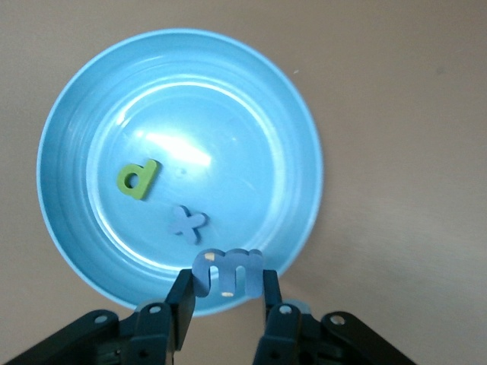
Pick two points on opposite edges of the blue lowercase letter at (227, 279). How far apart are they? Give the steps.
Real span ≈ 2.4 cm
Endpoints: (227, 297), (228, 251)
Apparent span = √((228 - 227)² + (297 - 251)²) = 46 px
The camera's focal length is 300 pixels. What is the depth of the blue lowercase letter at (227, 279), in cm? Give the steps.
Depth = focal length × real span / apparent span = 300 × 2.4 / 46 = 15.7 cm
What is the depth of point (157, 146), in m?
0.22
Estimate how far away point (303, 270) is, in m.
0.23
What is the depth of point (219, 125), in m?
0.22
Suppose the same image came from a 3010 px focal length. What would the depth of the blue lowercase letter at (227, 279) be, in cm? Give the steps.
Depth = focal length × real span / apparent span = 3010 × 2.4 / 46 = 157.0 cm
